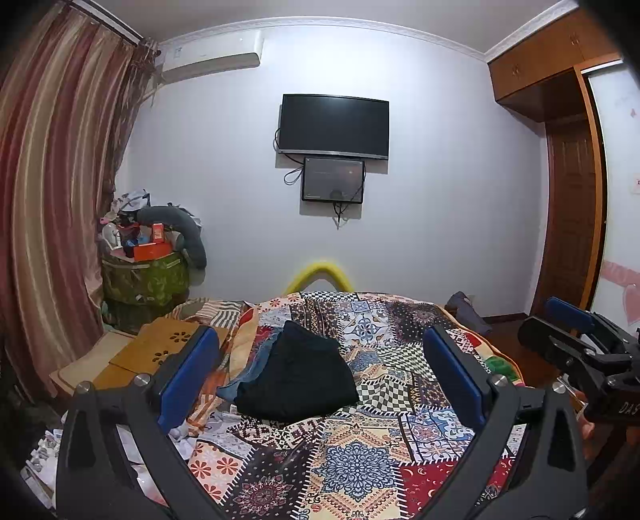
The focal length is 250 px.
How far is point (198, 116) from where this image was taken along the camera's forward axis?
1.46 meters

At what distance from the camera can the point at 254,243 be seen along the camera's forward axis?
1.68 metres

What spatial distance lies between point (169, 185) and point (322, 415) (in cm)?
183.4

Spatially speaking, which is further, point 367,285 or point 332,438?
point 367,285

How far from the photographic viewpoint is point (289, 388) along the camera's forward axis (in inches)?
20.73

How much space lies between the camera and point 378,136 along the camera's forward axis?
4.844ft

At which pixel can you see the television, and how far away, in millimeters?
[334,126], 1458 millimeters

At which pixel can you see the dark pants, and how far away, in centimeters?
(296, 372), 58.5 centimeters

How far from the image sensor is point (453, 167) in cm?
158.6

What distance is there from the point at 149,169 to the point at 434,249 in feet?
7.63

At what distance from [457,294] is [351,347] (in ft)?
4.63

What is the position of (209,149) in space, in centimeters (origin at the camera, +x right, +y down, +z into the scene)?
(-80.6, -78.7, 152.4)

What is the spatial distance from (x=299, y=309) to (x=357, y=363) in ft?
1.09

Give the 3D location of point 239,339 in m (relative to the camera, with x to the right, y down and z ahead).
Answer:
(-0.282, 0.279, 0.783)

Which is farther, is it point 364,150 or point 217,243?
point 217,243

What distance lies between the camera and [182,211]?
1459 mm

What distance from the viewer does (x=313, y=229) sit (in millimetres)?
1673

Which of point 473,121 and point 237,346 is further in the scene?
point 473,121

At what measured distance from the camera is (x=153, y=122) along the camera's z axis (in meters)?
1.44

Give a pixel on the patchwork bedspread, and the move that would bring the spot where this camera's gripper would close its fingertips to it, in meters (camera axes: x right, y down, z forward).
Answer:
[360,452], offset (0.064, 0.281, 0.173)
